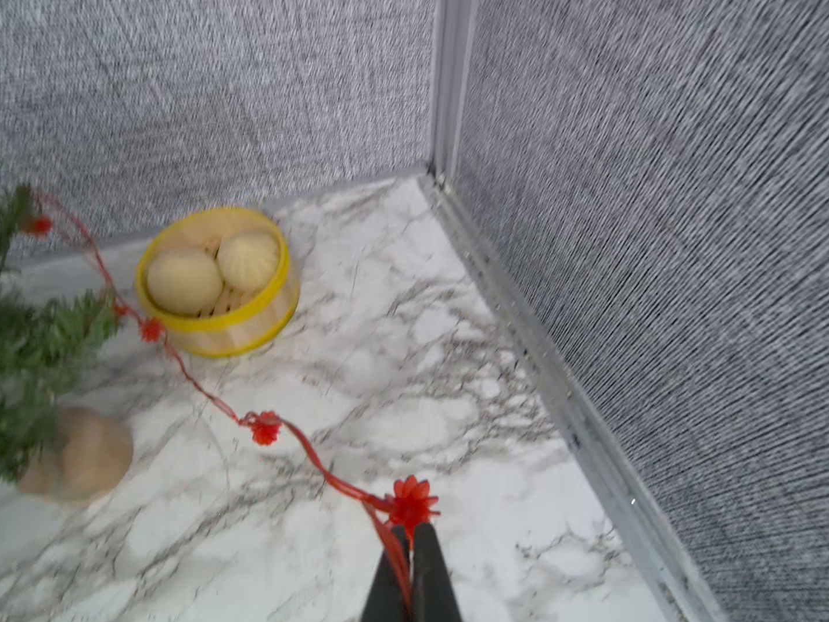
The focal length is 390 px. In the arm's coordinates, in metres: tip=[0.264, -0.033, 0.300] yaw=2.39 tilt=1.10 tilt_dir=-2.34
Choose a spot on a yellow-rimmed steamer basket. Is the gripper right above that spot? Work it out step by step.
Yellow-rimmed steamer basket: pixel (233, 326)
Spot straight below the gripper: (401, 611)
Gap right in the image ≈ -0.181 m
Gap up in the image ≈ 0.225 m
Image right, in the arm's axes = (cos(yaw), sin(yaw)) = (cos(2.39), sin(2.39)) = (-0.731, 0.683)
Image up, in the arm's axes = (-sin(yaw), cos(yaw)) = (-0.683, -0.731)
Move = gap right × image right + gap up × image up = -0.181 × (-0.731, 0.683) + 0.225 × (-0.683, -0.731) = (-0.021, -0.288) m
Goal = tip + move = (0.264, -0.033) + (-0.021, -0.288) = (0.243, -0.321) m
Distance to move = √((-0.021)² + (-0.288)²) = 0.289 m
Lined up (within 0.02 m)? 0.289 ≥ 0.02, so no
